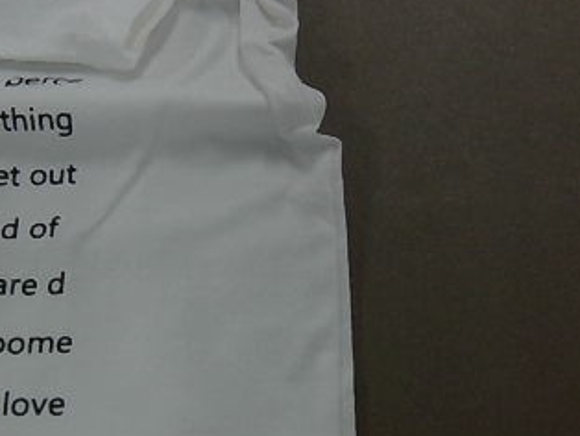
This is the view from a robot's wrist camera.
what depth is the surface at column 34, row 292 at
A) 31.1 cm B) 53.9 cm
Answer: A
Say the depth of the surface at column 383, row 363.
A) 16.5 cm B) 29.6 cm
Answer: B
Estimate depth: the surface at column 361, row 363.
A) 52.5 cm B) 16.8 cm C) 29.6 cm
Answer: C
So how far away from us is the surface at column 255, row 237 in this picture?
A) 3.2 cm B) 31.5 cm C) 6.9 cm D) 14.7 cm
Answer: B
quick q: the surface at column 30, row 255 under 51 cm from the cam?
A) Yes B) No
Answer: A
In the actual world, the surface at column 30, row 255 is how far from the surface at column 383, row 363?
A) 4.6 cm B) 13.7 cm C) 8.0 cm
Answer: B
What's the camera's distance to the surface at column 109, row 161?
A) 18.5 cm B) 58.4 cm C) 32.9 cm
Answer: C
Is the surface at column 410, row 364 more distant from the camera than 13 cm?
A) No B) Yes
Answer: B
